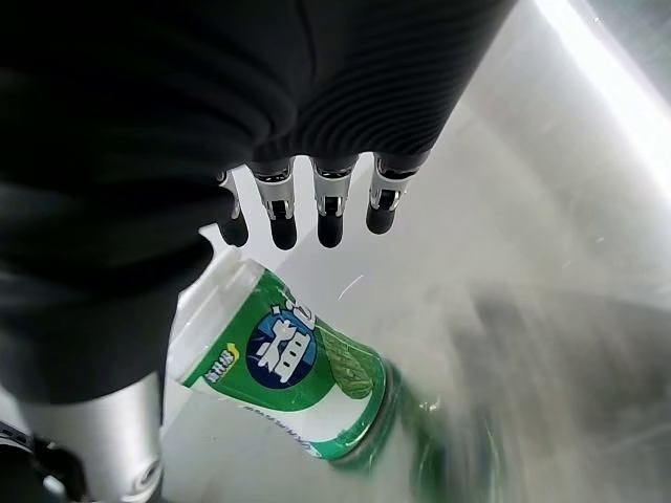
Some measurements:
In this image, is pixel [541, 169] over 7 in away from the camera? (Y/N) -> Y
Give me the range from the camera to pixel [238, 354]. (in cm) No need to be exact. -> The camera is 9 cm from pixel [238, 354].
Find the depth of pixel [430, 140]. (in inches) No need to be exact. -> About 3 in.
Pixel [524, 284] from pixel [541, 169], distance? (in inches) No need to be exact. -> Around 4 in, point to point.
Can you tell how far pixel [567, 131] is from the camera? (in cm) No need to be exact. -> Depth: 23 cm.
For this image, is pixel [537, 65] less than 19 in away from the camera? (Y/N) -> Y
